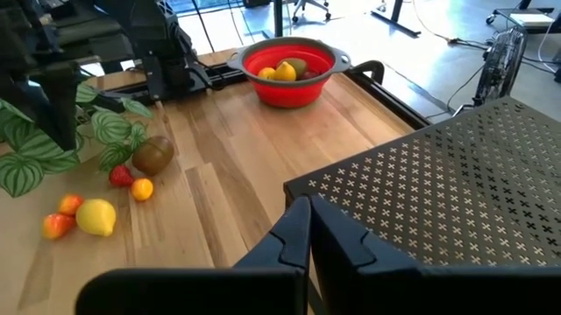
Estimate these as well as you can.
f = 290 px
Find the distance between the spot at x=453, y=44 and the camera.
288.4 cm
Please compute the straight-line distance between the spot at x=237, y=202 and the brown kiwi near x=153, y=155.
15.9 cm
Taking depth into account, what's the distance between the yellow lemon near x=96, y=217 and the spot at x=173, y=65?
34.9 cm
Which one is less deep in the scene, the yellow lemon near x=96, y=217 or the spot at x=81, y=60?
the spot at x=81, y=60
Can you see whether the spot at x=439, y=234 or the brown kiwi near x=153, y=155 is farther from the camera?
the brown kiwi near x=153, y=155
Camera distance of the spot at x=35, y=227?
39.6 cm
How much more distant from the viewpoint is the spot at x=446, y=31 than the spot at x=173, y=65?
255.1 cm
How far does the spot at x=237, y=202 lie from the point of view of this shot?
42.0 cm
